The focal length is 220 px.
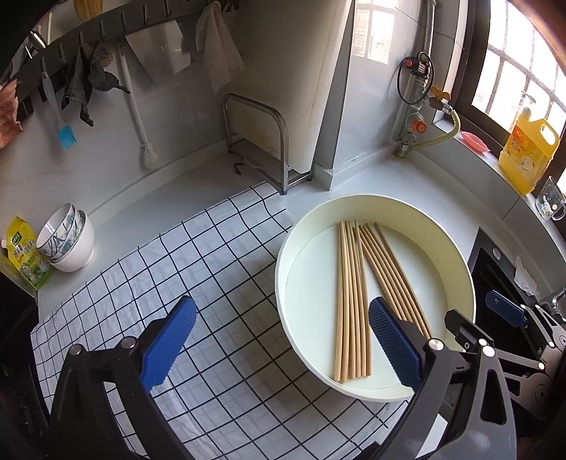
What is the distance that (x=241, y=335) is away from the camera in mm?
270

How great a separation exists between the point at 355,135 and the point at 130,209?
1.690ft

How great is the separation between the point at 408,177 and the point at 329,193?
244 millimetres

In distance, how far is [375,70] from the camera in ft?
0.919

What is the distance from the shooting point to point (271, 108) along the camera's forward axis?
0.309 m

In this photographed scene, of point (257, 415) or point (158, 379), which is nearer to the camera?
point (158, 379)

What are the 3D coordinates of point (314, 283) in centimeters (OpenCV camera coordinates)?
(4.4, 6.3, 29.0)

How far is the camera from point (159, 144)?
387 millimetres

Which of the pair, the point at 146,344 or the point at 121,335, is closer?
the point at 146,344

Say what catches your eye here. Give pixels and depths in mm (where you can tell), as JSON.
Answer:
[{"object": "white checked cloth", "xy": [159, 265], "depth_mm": 324}, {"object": "tray", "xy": [283, 255], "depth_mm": 257}, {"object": "metal rack", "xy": [262, 142], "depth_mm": 388}, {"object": "yellow-green pouch", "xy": [23, 255]}]

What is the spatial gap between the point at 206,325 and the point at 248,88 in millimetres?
409

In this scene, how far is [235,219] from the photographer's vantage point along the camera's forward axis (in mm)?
370

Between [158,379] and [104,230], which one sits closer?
[158,379]

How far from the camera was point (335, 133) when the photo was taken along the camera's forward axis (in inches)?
13.88

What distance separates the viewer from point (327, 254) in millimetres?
317

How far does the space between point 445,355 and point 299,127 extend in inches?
12.81

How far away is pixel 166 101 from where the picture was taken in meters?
0.331

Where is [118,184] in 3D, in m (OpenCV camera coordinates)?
(-0.369, -0.120, 0.376)
